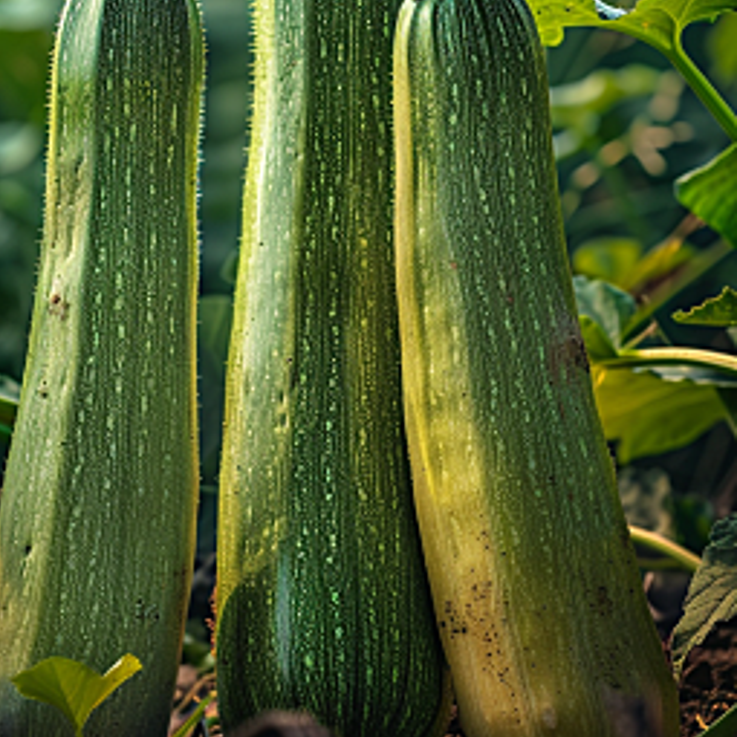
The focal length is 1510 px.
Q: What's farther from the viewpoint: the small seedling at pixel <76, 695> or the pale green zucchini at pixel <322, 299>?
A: the pale green zucchini
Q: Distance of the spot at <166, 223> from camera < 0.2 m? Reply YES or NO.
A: NO
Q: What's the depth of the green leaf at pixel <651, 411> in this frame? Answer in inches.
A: 15.3 in
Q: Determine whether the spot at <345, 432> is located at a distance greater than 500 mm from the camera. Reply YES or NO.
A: NO
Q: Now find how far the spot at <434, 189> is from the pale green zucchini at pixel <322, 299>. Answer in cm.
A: 3.4 cm
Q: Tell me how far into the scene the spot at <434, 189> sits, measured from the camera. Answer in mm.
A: 313 mm
